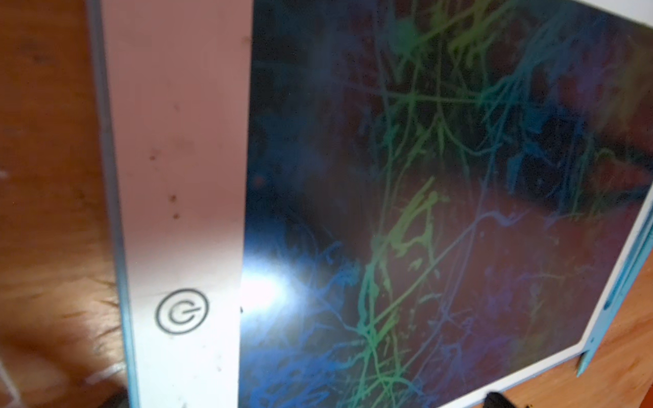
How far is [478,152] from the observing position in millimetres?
124

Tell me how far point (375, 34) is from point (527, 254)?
0.410ft

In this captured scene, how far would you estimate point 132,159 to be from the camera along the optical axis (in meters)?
0.069

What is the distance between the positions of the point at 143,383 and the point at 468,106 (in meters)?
0.122

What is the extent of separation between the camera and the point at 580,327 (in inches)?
8.98

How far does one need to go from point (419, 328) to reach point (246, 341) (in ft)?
0.245

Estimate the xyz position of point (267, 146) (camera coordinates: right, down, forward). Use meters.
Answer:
(-0.015, -0.013, 0.084)

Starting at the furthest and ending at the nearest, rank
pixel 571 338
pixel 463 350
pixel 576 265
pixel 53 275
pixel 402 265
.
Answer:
pixel 571 338 → pixel 576 265 → pixel 463 350 → pixel 402 265 → pixel 53 275

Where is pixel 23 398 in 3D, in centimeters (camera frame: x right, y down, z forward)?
(-7.0, 4.2, 7.3)

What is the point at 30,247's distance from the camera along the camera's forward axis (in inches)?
2.56

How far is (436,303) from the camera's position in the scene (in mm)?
141

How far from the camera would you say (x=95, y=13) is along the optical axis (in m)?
0.059

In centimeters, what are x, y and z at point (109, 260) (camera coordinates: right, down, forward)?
(-4.9, 1.2, 7.3)

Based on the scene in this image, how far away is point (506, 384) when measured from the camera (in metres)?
0.200

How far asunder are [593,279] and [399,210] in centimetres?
16.8

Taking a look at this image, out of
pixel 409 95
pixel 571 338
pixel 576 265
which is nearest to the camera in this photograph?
pixel 409 95

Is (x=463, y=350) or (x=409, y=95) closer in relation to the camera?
(x=409, y=95)

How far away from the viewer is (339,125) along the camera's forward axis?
0.092 m

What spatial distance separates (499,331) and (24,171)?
0.193m

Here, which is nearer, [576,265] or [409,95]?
[409,95]

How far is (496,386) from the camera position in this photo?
195mm

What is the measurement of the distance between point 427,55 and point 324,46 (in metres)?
0.033

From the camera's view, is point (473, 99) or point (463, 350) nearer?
point (473, 99)
